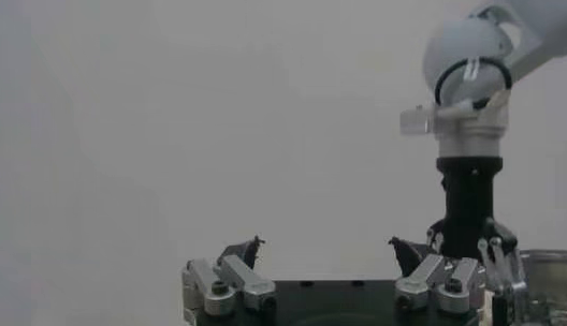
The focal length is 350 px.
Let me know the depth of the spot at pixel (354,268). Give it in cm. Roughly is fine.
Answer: 67cm.
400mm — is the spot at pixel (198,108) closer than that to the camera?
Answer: No.
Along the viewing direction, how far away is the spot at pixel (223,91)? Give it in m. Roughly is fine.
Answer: 0.66m.
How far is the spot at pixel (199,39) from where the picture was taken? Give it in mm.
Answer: 648mm.
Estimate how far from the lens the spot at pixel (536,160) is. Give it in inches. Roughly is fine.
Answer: 27in.
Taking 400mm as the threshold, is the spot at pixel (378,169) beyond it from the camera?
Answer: Yes.
